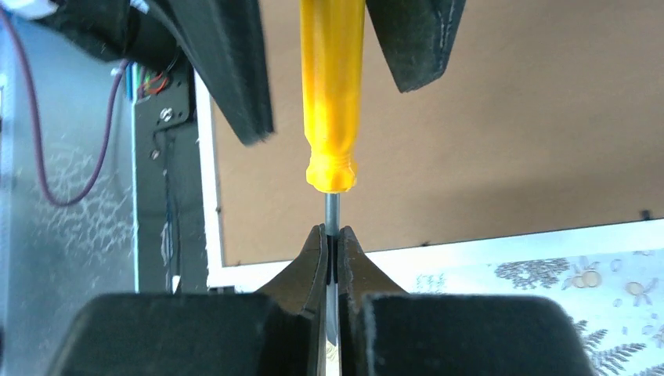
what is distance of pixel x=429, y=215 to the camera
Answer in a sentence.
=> Pixel x=429, y=215 has a depth from the camera of 270 mm.
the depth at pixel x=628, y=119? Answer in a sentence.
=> The z-distance from the camera to pixel x=628, y=119 is 220 mm.
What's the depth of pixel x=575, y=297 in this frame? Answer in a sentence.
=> The depth at pixel x=575, y=297 is 242 mm.
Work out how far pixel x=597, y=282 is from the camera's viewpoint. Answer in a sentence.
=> The distance from the camera to pixel x=597, y=282 is 237 mm.
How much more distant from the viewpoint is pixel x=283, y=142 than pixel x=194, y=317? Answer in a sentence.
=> Relative to the camera, pixel x=283, y=142 is deeper than pixel x=194, y=317 by 304 mm.
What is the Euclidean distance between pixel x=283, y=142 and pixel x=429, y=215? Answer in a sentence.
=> The Euclidean distance from pixel x=283, y=142 to pixel x=429, y=215 measures 158 mm.
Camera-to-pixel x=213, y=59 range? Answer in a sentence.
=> Relative to the camera, pixel x=213, y=59 sits at a depth of 61 mm.
